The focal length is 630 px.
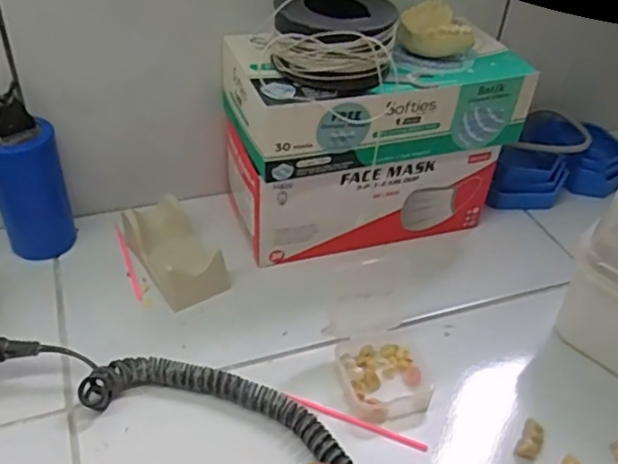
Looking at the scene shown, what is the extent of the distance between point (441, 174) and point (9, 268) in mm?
337

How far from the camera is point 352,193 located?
468 millimetres

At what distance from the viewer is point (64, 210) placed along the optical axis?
481 millimetres

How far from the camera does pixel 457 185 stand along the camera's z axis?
0.497m

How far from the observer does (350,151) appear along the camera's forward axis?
43.6 centimetres

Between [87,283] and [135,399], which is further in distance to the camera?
[87,283]

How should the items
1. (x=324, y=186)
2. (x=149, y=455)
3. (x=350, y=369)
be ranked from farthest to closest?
1. (x=324, y=186)
2. (x=350, y=369)
3. (x=149, y=455)

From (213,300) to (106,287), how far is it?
83 mm

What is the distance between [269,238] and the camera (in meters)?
0.472

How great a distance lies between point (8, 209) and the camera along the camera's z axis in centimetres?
45.5

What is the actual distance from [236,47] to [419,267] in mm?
217

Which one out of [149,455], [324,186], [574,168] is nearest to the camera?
[149,455]

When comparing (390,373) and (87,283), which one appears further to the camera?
(87,283)

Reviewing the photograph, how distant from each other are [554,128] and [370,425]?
35.7cm

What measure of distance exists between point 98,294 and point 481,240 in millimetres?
309

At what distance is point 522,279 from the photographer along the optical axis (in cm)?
49.4

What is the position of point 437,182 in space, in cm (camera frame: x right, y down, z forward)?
(10.0, -3.9, 48.8)

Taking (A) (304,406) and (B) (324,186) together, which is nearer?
(A) (304,406)

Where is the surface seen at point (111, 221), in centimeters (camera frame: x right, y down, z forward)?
(-16.4, -0.9, 51.8)

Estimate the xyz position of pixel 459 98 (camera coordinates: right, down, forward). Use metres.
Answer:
(0.106, -0.093, 0.438)

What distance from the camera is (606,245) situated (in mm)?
404

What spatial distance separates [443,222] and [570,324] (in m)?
0.130

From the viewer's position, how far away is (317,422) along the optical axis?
14.73 inches
